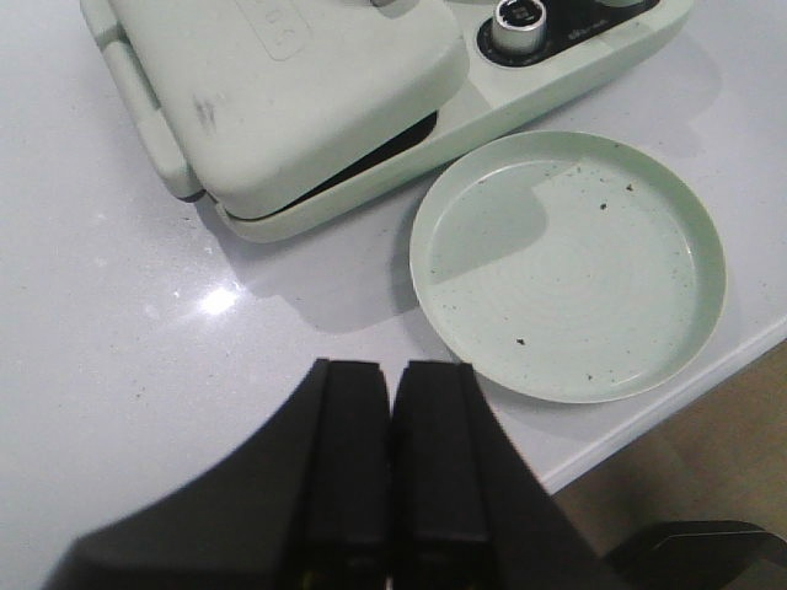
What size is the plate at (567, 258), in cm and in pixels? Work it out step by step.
True size: about 18.2 cm
Opposite edges: (411, 267), (724, 267)
Apparent size = 724 - 411 = 313 px
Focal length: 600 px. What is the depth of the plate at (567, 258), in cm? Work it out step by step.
Depth = focal length * true size / apparent size = 600 * 18.2 / 313 = 34.9 cm
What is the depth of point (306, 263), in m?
0.394
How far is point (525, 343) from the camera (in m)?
0.355
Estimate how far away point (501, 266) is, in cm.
37.8
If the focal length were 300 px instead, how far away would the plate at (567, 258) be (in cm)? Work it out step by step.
Depth = focal length * true size / apparent size = 300 * 18.2 / 313 = 17.4 cm
